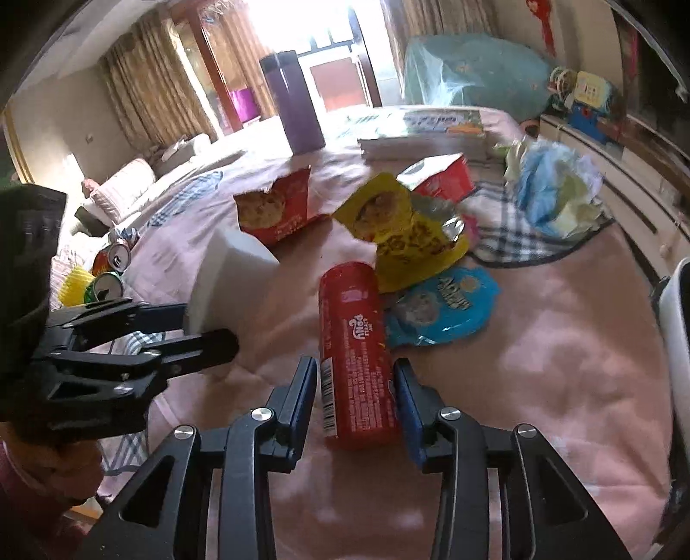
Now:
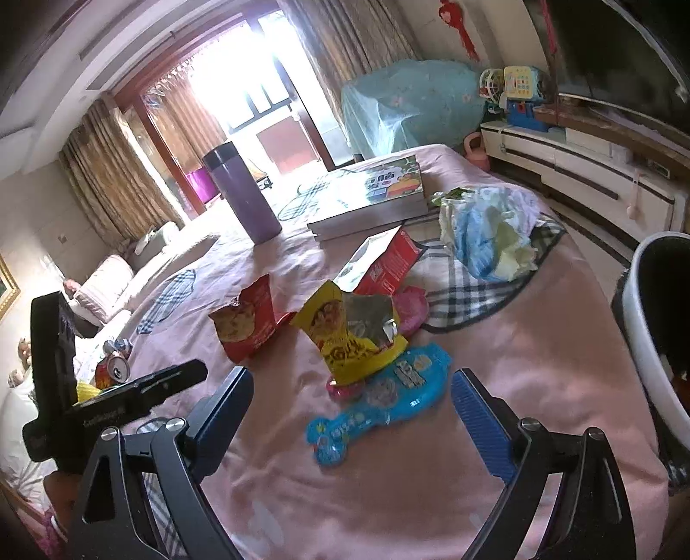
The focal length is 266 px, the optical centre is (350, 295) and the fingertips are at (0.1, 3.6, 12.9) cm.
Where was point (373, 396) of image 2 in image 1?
[408, 308]
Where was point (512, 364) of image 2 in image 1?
[556, 318]
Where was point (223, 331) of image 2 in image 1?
[245, 215]
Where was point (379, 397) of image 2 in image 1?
[415, 311]
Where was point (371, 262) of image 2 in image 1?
[429, 175]
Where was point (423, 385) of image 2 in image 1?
[468, 308]
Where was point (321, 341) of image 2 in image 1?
[369, 234]
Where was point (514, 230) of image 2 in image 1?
[584, 184]
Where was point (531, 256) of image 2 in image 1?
[594, 216]
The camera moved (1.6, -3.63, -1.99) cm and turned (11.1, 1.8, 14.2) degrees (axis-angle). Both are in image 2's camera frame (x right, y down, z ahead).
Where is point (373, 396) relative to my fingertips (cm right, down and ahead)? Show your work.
In image 1: (408, 308)
Lens distortion: too large to triangulate
Depth by eye ~ 15.5 cm
Right of the camera ~ 1.4 cm
Down from the camera ~ 6.2 cm
Offset = (right, down, depth) - fingertips = (1.4, 6.2, 15.5) - (0.1, 3.6, 12.9) = (1.3, 2.6, 2.6) cm
Would the fingertips close on that exact spot? no
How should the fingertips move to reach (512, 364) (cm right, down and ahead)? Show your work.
In image 1: (556, 318)
Lens distortion: too large to triangulate
Depth by eye ~ 13.9 cm
Right of the camera ~ 10.0 cm
Down from the camera ~ 4.3 cm
Offset = (right, down, depth) - fingertips = (10.0, 4.3, 13.9) - (0.1, 3.6, 12.9) = (9.9, 0.7, 1.0) cm
Would the fingertips close on that exact spot? no
